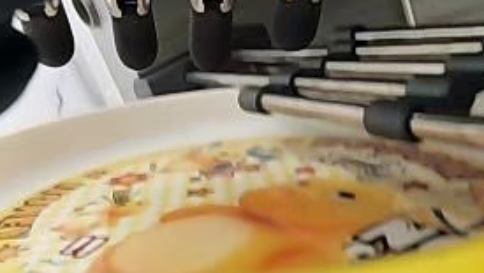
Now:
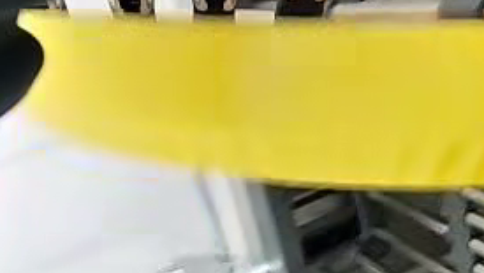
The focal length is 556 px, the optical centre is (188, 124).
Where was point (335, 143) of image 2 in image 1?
out of view
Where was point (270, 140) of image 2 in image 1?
out of view
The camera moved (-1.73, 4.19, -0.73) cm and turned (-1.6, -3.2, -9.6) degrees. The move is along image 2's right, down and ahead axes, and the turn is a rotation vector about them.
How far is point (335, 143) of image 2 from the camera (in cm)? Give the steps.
Same point in image 1: out of view, so can't triangulate
Estimated depth ~ 11.6 cm
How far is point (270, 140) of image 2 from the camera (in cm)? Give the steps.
Same point in image 1: out of view, so can't triangulate
Estimated depth ~ 11.9 cm
